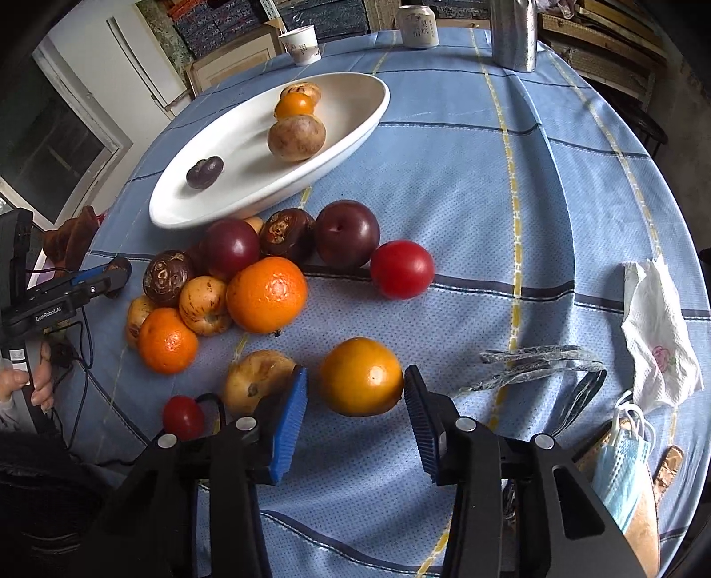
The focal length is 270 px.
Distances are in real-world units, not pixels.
Compute the norm of the vector from point x=352, y=246 to point x=420, y=495. A rough figure will do. That's roughly 13 centimetres.
Compute the norm of the vector from point x=513, y=226 to point x=257, y=257. A rough figure will do. That's roughly 16 centimetres.
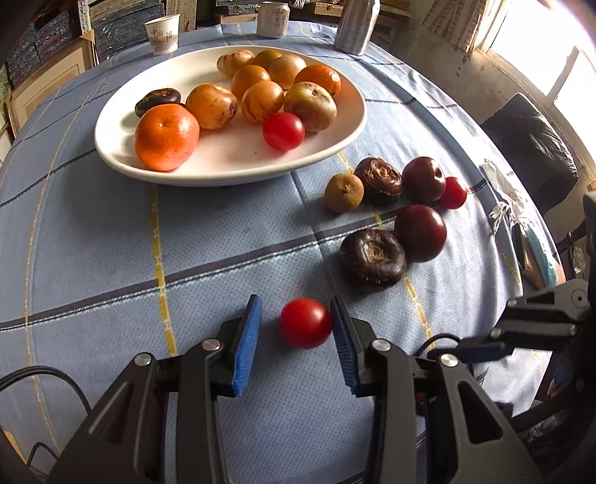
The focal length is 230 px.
Compute the norm of the vector from point x=402, y=306 to point x=209, y=70. A rough figure will do. That's roughly 33 centimetres.
Compute the norm of the vector from point x=110, y=255 to point x=175, y=197. A rough figure will do. That's roughly 6 centimetres.
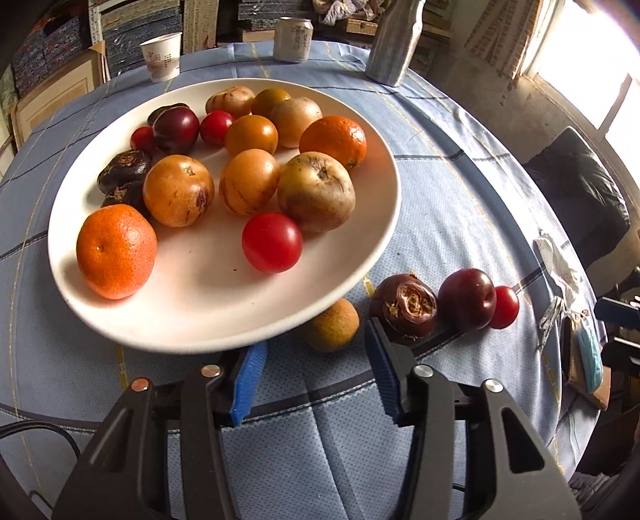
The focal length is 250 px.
Compute the norm of the vector from point x=355, y=159 to point x=470, y=92. A rough figure will do. That's roughly 159 centimetres.
Compute the norm of the vector from point x=394, y=125 to point x=205, y=250. A rough figure will do. That's roughly 26 centimetres.
